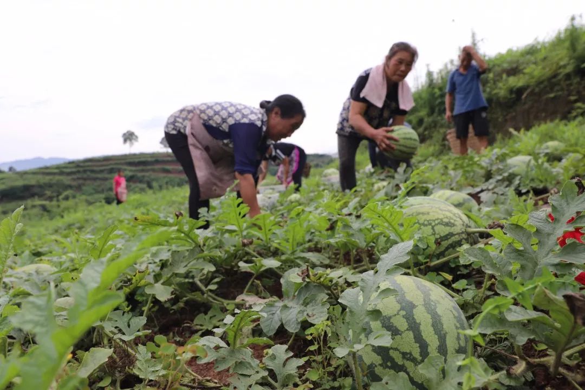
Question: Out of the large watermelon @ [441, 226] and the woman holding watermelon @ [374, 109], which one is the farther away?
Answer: the woman holding watermelon

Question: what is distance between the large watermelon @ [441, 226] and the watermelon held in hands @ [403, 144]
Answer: around 1.75 metres

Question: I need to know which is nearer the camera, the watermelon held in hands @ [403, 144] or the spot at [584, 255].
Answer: the spot at [584, 255]

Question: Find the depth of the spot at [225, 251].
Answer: around 1.98 metres

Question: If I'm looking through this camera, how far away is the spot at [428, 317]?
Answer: around 1.41 metres

